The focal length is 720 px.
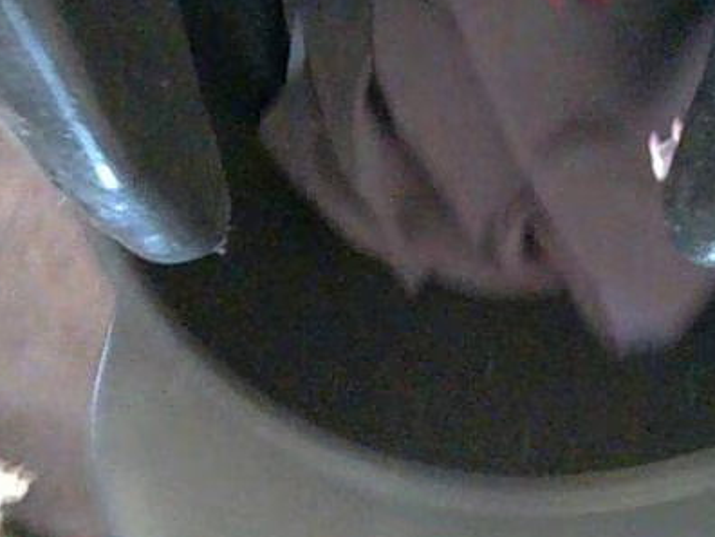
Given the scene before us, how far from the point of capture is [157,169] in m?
0.081

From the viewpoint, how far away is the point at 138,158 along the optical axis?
77 mm

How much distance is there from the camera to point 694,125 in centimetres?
9.0

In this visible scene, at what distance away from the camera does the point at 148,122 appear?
78 mm

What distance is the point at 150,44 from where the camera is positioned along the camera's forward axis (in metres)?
0.078

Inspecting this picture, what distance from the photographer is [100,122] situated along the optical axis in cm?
7.0

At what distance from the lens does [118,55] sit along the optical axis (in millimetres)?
70

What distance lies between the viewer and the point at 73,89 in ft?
0.217
